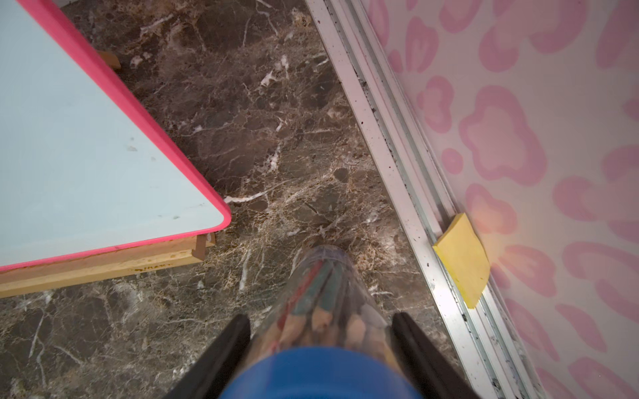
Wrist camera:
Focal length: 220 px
1. So is pixel <444, 252> further from the camera than 0.34 m, would you say?
Nope
2. Depth to pixel <438, 322>, please. (Unit: m) Number only.
0.244
3. depth of pixel <311, 50>
(Unit: m) Number only.
0.266
4. What distance separates pixel <316, 212> from the camera? (Unit: m) Number only.
0.252
5. how far away is pixel <111, 175> from the camera in this shot
(Unit: m) Number only.
0.127
6. depth from camera for pixel <394, 207>
(Unit: m) Number only.
0.253
